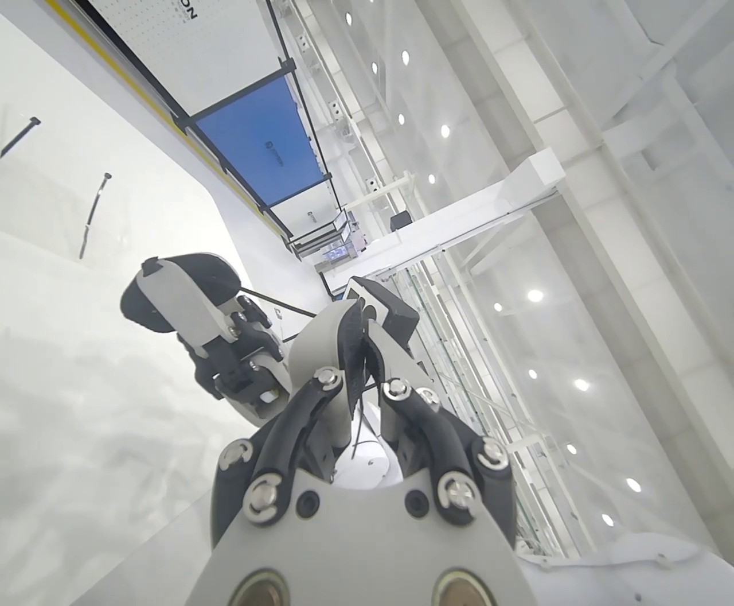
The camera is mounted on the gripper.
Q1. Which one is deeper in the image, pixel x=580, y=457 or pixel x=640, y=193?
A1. Pixel x=580, y=457, I'd say.

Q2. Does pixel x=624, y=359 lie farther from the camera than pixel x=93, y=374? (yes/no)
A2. yes

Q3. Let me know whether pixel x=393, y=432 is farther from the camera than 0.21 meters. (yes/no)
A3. no

